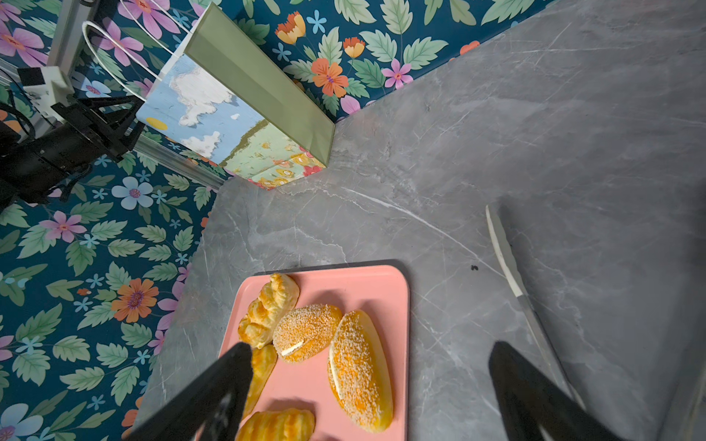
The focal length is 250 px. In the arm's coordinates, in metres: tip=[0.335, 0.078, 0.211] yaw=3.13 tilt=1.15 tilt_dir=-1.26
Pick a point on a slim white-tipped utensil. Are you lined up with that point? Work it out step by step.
Slim white-tipped utensil: at (507, 259)
Going straight down, the gripper lands at: (490, 371)
Offset right in the image ≈ 0.044 m
Offset up in the image ≈ 0.085 m
Image right, in the arm's axes = (cos(yaw), sin(yaw)) = (cos(3.13), sin(3.13)) = (-1.000, 0.012)
Image up, in the arm's axes = (-sin(yaw), cos(yaw)) = (-0.012, -1.000)
Move = offset right * image right + offset up * image up = 0.044 * (-1.000, 0.012) + 0.085 * (-0.012, -1.000) = (-0.045, -0.084) m
Goal = tip + move = (0.335, 0.078) + (-0.045, -0.084) = (0.290, -0.006) m
Length of the move = sqrt((-0.045)^2 + (-0.084)^2) = 0.095 m
Lined up (within 0.02 m)? 0.095 >= 0.02, so no
